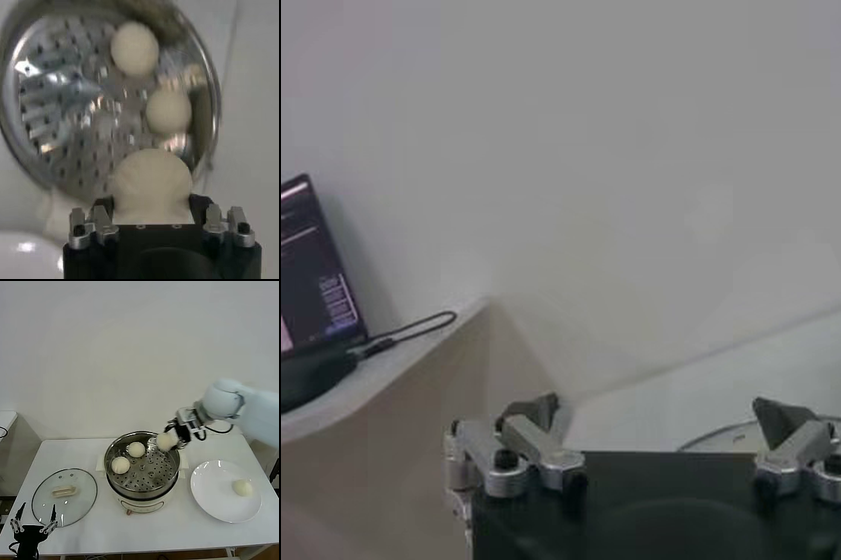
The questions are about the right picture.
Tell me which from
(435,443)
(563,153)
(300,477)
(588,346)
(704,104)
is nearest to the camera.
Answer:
(704,104)

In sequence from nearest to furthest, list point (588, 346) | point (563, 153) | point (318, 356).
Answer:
point (318, 356), point (563, 153), point (588, 346)

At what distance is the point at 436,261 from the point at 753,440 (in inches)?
20.66

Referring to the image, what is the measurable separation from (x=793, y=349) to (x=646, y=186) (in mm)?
287

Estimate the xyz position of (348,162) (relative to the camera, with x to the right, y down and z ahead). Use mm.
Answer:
(-305, -172, 784)

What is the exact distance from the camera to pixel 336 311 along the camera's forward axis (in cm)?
80.0

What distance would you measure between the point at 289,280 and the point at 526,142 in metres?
0.421

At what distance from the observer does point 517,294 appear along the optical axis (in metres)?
0.763

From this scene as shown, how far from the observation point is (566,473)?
0.151 meters

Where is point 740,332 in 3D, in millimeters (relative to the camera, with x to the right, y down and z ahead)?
(254, 75, 683)

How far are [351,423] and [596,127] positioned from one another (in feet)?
2.085

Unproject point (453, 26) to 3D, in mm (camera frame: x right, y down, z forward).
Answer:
(-140, -336, 692)

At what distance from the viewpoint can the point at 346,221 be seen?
809 millimetres

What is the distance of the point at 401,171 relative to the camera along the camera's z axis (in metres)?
0.764

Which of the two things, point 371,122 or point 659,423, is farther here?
point 371,122

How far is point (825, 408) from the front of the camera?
46.1 centimetres

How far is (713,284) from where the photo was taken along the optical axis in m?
0.678

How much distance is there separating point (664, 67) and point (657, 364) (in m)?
0.409

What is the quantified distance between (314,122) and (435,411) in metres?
0.471

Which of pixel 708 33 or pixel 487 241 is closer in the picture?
pixel 708 33

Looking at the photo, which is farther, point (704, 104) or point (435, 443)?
point (435, 443)

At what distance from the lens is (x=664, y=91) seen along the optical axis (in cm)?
63.6

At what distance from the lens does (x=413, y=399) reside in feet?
2.802
